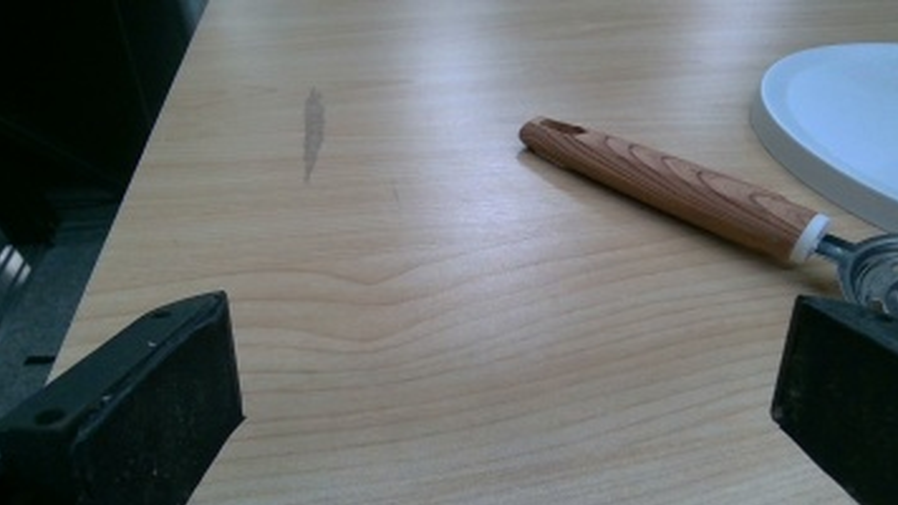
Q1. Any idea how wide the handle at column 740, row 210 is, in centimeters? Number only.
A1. 1.8

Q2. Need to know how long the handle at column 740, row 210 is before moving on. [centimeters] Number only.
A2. 11.9

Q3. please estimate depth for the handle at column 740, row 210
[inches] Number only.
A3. 7.2

